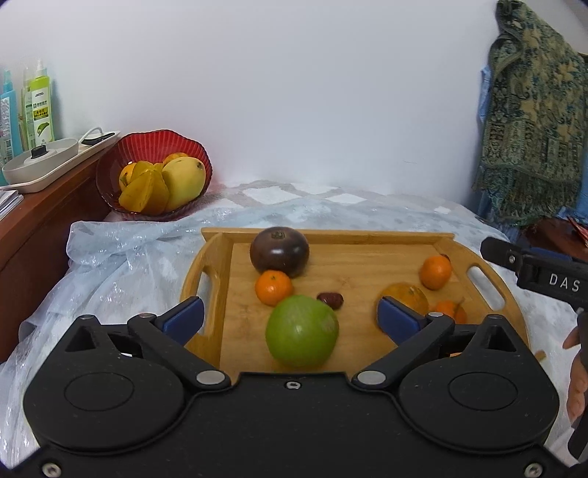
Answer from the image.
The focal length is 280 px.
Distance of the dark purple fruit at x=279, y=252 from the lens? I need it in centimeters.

28.5 cm

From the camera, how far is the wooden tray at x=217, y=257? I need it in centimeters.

30.3 cm

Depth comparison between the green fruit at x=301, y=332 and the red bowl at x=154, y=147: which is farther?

the red bowl

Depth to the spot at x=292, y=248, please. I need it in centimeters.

29.0 cm

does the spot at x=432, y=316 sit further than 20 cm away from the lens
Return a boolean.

false

